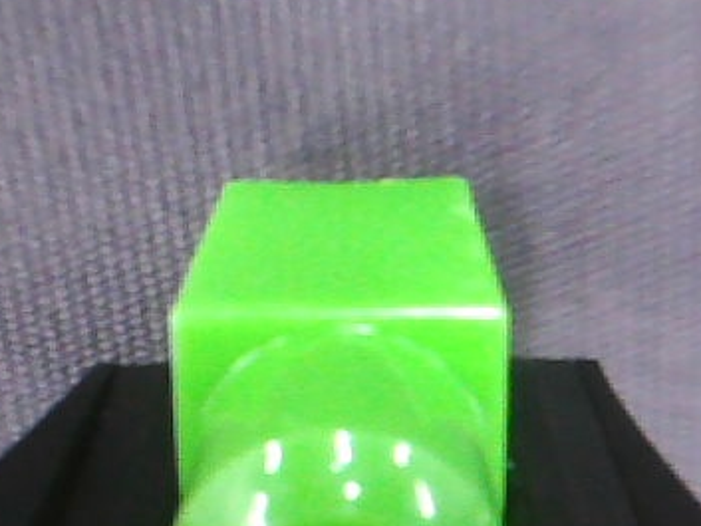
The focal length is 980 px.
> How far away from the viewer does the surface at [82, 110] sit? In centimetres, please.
Approx. 13.9 cm
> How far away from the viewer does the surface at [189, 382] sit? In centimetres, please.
Approx. 8.8 cm
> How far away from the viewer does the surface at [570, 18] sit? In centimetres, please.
Approx. 13.2 cm
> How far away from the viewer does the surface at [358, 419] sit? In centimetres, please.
Approx. 8.1 cm
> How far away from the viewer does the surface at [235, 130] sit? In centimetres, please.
Approx. 13.9 cm
